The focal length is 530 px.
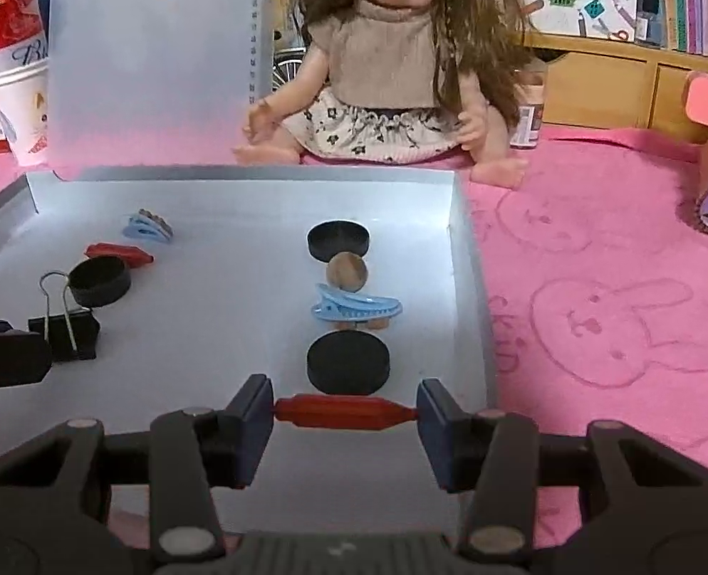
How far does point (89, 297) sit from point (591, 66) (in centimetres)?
43.1

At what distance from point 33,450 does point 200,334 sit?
0.16m

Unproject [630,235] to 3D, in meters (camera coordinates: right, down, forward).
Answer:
(0.174, -0.031, 0.301)

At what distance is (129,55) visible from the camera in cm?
39.7

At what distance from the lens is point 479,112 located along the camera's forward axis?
0.35 meters

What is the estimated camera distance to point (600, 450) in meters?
0.08

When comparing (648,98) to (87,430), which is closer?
(87,430)

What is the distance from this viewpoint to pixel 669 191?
0.35 metres

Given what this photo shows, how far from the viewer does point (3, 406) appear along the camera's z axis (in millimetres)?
191

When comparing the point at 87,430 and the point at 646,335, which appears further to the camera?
the point at 646,335

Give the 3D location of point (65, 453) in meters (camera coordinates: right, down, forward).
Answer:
(-0.048, 0.028, 0.076)

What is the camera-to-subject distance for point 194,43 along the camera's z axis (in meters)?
0.39

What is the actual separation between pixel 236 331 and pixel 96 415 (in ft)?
0.24

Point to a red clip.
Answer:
(347, 413)

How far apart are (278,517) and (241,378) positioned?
0.218ft

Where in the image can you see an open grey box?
[475, 264]

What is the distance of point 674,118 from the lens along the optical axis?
411mm

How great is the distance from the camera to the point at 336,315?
23.6 cm
